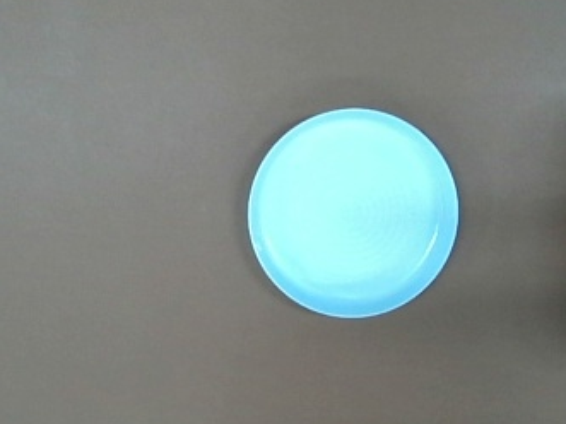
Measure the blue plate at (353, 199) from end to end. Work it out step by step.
Actual size ≈ 18.7 cm
Endpoints: (279, 287), (427, 138)
Apparent size = √((427 - 279)² + (287 - 138)²) = 210 px
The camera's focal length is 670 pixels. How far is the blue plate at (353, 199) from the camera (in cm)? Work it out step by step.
Distance from the camera = focal length × actual size / apparent size = 670 × 18.7 / 210 = 59.7 cm
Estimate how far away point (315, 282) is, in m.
0.609
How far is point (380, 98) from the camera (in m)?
0.595
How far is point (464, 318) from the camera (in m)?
0.619
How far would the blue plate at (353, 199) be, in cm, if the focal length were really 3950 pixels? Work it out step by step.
Distance from the camera = focal length × actual size / apparent size = 3950 × 18.7 / 210 = 351.7 cm
